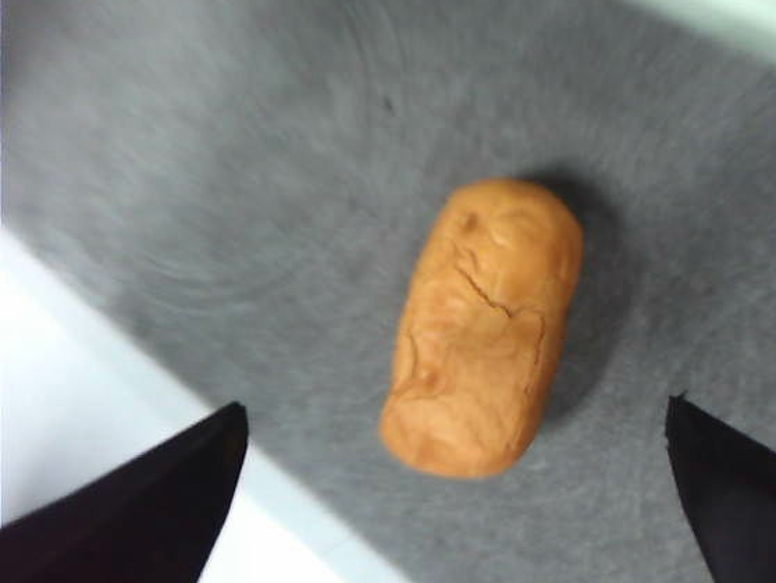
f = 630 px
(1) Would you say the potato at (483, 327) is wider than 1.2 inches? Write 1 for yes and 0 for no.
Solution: 1
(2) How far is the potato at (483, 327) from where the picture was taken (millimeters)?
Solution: Along the camera's viewing axis, the potato at (483, 327) is 172 millimeters out.
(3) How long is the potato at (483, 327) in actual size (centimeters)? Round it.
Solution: The true length of the potato at (483, 327), not its pixel size, is 9 centimeters.
